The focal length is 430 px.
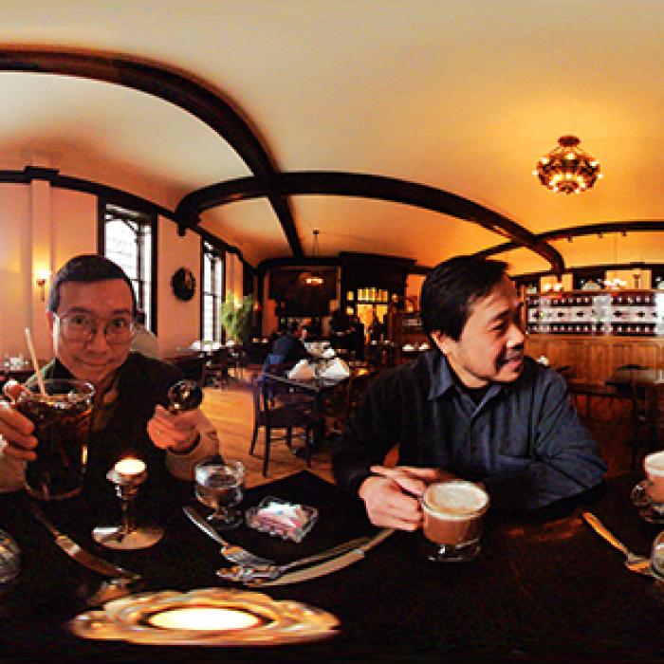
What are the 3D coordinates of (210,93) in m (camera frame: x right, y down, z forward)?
(-1.11, -2.17, 3.92)

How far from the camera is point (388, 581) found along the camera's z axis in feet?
2.00

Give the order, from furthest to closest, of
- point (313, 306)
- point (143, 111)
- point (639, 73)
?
1. point (313, 306)
2. point (143, 111)
3. point (639, 73)

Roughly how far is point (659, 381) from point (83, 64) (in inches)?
211

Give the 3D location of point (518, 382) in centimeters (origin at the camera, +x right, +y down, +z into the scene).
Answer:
(52, 14, 121)

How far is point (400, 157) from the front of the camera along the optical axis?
5.49 m

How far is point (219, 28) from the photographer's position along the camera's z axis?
3.03 metres

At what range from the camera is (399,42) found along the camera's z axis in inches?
125

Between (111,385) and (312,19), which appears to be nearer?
(111,385)

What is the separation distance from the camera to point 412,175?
6.11m

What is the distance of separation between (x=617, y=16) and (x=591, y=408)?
5.41m

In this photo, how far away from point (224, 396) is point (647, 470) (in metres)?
7.00

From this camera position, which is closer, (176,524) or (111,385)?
(176,524)

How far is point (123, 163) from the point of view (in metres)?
5.63

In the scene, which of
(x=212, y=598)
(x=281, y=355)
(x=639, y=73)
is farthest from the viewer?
(x=281, y=355)

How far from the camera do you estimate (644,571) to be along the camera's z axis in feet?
2.09

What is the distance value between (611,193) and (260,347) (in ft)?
31.7

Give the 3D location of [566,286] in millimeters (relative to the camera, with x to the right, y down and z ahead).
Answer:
(8052, -1545, 14789)

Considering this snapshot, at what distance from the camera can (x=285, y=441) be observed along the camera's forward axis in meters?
4.59

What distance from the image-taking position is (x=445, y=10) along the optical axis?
2.85 metres

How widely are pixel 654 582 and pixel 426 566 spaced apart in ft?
1.05

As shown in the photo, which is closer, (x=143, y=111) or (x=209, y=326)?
(x=143, y=111)

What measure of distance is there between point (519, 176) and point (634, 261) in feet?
31.9
